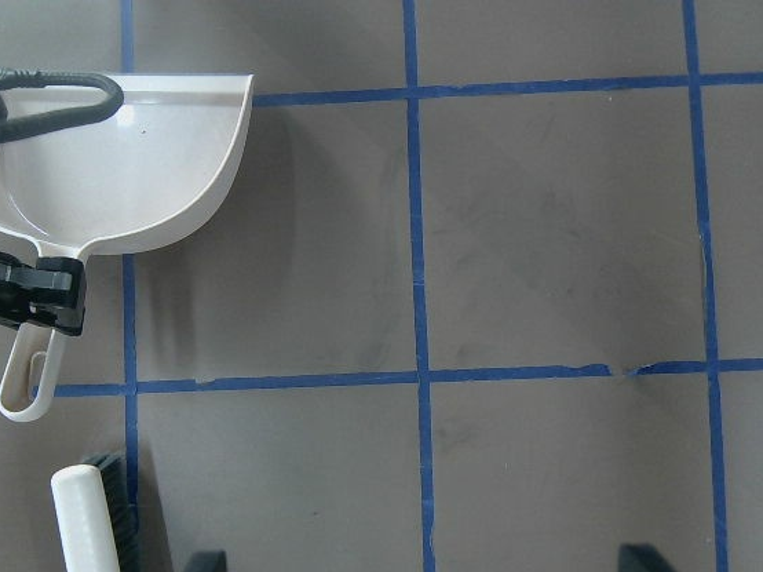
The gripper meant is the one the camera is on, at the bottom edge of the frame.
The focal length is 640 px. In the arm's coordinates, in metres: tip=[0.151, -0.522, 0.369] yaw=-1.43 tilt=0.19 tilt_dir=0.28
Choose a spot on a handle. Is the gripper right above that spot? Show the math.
Handle: at (36, 352)
Where the gripper would land: (401, 444)
Offset right in the image ≈ -0.243 m
Offset up in the image ≈ 0.074 m
Image right, in the arm's axes = (cos(yaw), sin(yaw)) = (cos(-1.43), sin(-1.43)) = (0.140, -0.990)
Image up, in the arm's axes = (-sin(yaw), cos(yaw)) = (0.990, 0.140)
Move = offset right × image right + offset up × image up = -0.243 × (0.140, -0.990) + 0.074 × (0.990, 0.140) = (0.039, 0.251) m
New position = tip + move = (0.151, -0.522) + (0.039, 0.251) = (0.190, -0.271) m
Length of the move = √(0.039² + 0.251²) = 0.254 m
Lined up (within 0.02 m)? 0.254 ≥ 0.02, so no
